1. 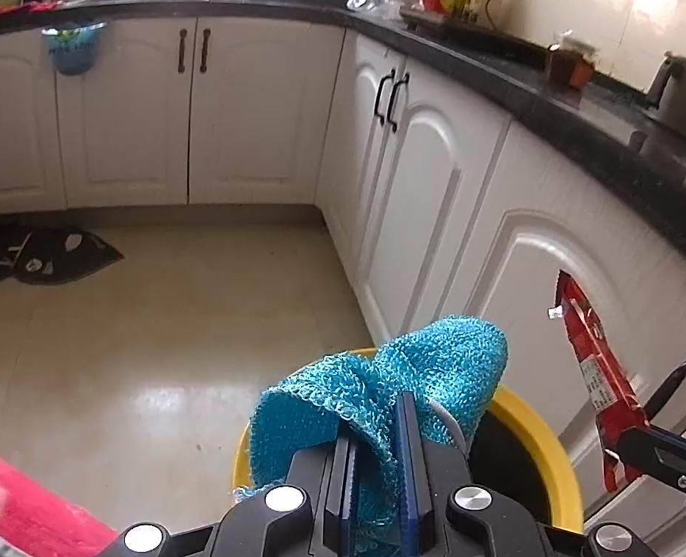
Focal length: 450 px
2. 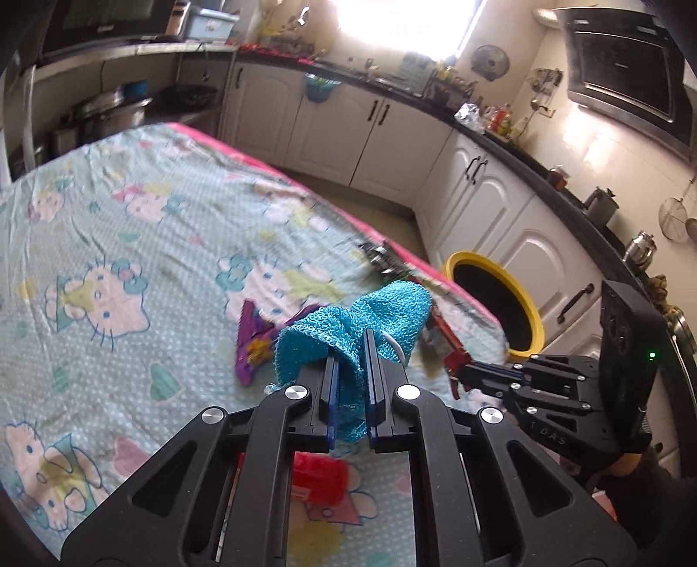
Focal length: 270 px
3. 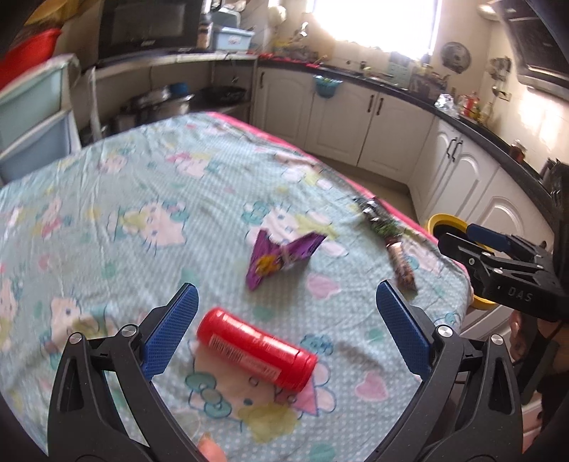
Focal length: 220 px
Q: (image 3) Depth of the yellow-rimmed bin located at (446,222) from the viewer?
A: approximately 45.2 centimetres
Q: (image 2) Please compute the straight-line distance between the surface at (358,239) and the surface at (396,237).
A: approximately 120.0 centimetres
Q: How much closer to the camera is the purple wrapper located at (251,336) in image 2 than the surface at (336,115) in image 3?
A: 113.3 centimetres
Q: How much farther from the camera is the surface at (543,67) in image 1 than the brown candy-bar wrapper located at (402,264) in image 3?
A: 56.8 centimetres
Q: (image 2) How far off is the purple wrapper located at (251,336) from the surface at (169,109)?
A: approximately 138.7 centimetres
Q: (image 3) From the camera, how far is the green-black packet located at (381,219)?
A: approximately 28.6 centimetres
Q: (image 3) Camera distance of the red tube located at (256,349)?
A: approximately 13.8 centimetres
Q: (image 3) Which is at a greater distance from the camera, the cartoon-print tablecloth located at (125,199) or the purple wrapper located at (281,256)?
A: the cartoon-print tablecloth
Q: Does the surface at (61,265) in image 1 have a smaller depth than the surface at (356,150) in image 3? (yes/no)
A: yes
